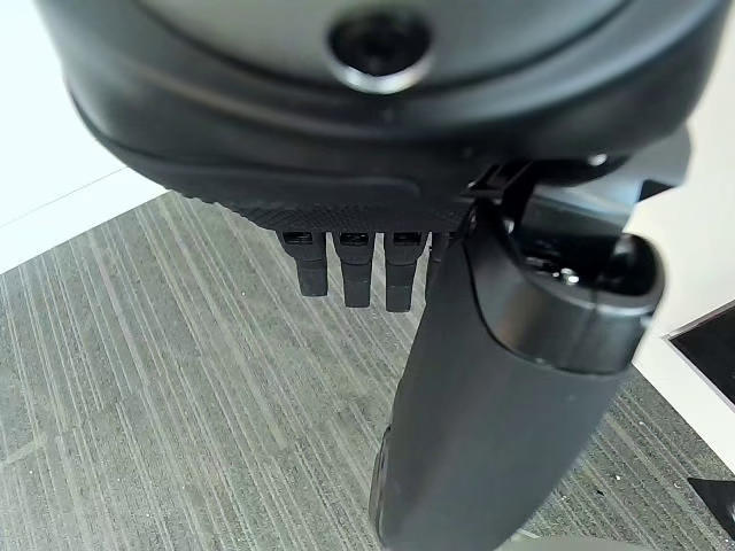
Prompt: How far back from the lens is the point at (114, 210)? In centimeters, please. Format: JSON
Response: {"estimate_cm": 79.1}

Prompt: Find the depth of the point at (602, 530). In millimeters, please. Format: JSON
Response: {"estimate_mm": 521}

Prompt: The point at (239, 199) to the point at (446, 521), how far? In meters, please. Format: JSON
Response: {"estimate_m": 0.082}

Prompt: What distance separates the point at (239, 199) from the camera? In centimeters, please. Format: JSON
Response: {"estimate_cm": 6.6}

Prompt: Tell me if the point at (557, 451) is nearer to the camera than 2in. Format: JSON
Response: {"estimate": false}

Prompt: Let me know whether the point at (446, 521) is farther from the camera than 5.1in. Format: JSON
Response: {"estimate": false}

